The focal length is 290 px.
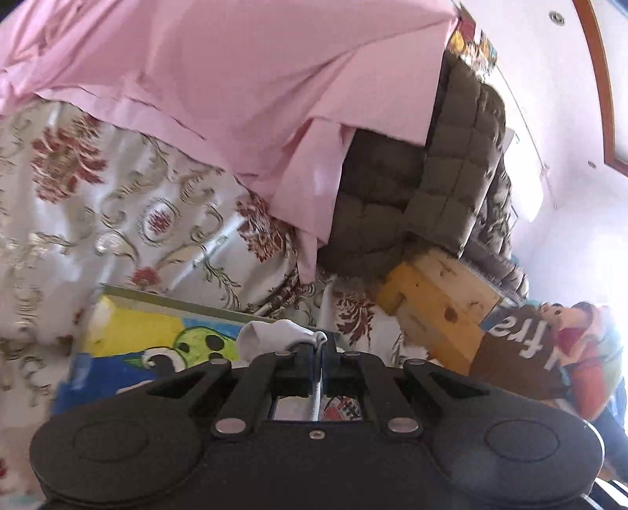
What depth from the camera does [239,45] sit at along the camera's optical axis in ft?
1.891

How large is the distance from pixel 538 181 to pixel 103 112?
7.014 feet

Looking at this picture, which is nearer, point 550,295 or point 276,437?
point 276,437

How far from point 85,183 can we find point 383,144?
1.844ft

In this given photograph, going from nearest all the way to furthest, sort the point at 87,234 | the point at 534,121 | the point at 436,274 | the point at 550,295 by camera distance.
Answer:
the point at 87,234 → the point at 436,274 → the point at 534,121 → the point at 550,295

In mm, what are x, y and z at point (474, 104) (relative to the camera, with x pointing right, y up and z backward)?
(348, 370, -507)

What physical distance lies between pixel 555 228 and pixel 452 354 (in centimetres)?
260.6

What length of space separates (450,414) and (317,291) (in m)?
0.516

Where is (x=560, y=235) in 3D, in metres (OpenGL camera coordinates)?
(2.234, 0.327, -2.000)

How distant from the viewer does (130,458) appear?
43 millimetres

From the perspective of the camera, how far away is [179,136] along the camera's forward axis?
18.13 inches

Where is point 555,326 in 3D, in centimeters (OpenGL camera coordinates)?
(38.9, -9.1, -35.8)

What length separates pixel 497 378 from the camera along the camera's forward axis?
38.6cm

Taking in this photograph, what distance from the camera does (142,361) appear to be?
26.6cm

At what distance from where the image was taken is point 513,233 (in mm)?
1899

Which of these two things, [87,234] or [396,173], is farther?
[396,173]

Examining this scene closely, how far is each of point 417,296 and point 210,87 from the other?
702 millimetres

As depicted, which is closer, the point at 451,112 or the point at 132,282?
the point at 132,282

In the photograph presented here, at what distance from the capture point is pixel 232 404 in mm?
67

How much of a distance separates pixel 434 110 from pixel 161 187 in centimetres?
56.8

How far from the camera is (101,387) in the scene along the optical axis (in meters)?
0.210

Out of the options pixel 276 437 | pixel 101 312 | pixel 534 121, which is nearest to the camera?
pixel 276 437

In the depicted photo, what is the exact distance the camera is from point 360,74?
56.7 centimetres
